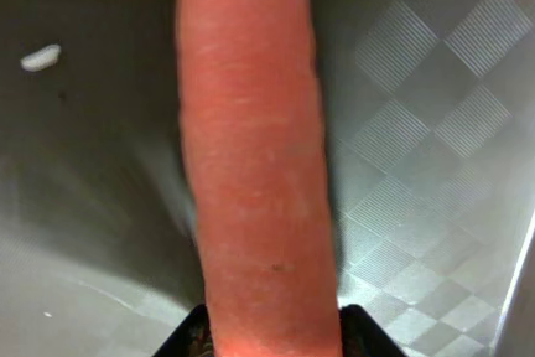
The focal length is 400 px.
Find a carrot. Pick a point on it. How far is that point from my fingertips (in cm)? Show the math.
Where the fingertips would meet: at (275, 325), depth: about 9.5 cm
Carrot: at (249, 114), depth: about 6.1 cm
Forward = object depth - fingertip depth = 6.1 - 9.5 = -3.4 cm
Right of the fingertips: about -0.3 cm
Down from the fingertips: about -4.4 cm
Straight-line distance = sqrt(forward^2 + right^2 + down^2) = sqrt((-3.4)^2 + (-0.3)^2 + (-4.4)^2) = 5.6 cm
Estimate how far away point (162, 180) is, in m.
0.077
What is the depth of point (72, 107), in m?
0.068
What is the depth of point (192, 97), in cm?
6.3
